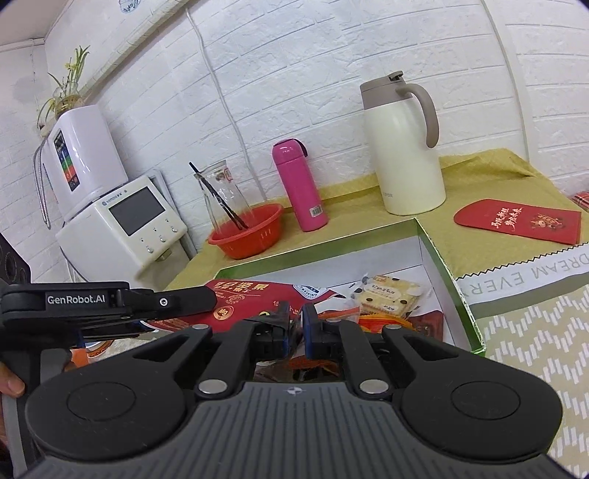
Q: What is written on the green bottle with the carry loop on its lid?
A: The bottle is pink, not green.
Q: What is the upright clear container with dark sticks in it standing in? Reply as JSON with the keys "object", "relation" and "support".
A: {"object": "clear container", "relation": "in", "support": "red bowl"}
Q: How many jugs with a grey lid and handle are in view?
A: There is one jug with a grey lid and handle.
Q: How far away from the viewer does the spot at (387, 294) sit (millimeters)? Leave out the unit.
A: 278
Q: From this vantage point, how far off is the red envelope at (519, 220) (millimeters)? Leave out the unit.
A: 304
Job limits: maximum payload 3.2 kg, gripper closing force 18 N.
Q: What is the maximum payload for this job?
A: 3.2 kg
